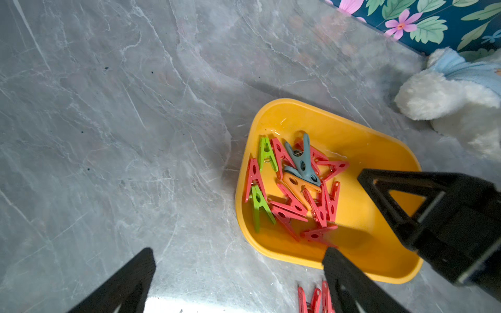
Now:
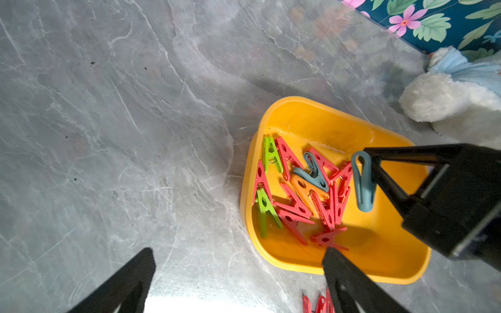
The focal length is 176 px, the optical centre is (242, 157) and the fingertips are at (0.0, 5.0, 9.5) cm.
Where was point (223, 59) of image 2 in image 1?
[222, 63]
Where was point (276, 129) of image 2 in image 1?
[271, 130]
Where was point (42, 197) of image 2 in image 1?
[60, 184]
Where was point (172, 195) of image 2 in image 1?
[173, 186]
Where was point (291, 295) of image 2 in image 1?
[286, 286]
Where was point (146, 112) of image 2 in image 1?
[152, 111]
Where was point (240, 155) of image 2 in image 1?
[237, 151]
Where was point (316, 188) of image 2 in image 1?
[307, 183]
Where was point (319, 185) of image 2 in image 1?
[310, 180]
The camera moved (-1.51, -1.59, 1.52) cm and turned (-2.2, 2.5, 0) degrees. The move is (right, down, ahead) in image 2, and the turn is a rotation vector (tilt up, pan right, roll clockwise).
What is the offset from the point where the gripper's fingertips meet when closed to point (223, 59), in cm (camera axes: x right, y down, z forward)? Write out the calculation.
In image 1: (222, 63)
Lens distortion: small
Without the rotation = (222, 63) rotated by (2.2, -2.5, 0) degrees = (214, 54)
Disparity in x = 214 - 223 = -9 px, too small to triangulate
Depth by eye ~ 24.9 cm
Right of the camera ~ -2.8 cm
Down from the camera ~ -13.0 cm
Offset = (right, down, depth) - fingertips = (-2.8, -13.0, 24.9) - (0.0, 5.0, 9.5) = (-2.8, -18.0, 15.4) cm
Between the fingers? no
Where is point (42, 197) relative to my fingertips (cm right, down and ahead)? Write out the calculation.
In image 1: (60, 184)
Lens distortion: small
Without the rotation = (60, 184) rotated by (2.2, -2.5, 0) degrees = (44, 178)
Disparity in y = 178 - 197 = -19 px
Pixels from centre = 178 - 157 = 21 px
Depth = (focal length * move down - pixels from centre * move ahead) / disparity = (176 * (-1.59) - 21 * 1.52) / (-19) = (-279.84 - 31.92) / (-19) = -311.76 / (-19) = 16.4 cm
Right of the camera ~ -18.8 cm
Down from the camera ~ 3.5 cm
Offset = (right, down, depth) - fingertips = (-18.8, 3.5, 16.4) - (0.0, 5.0, 9.5) = (-18.8, -1.5, 6.9) cm
Between the fingers? no
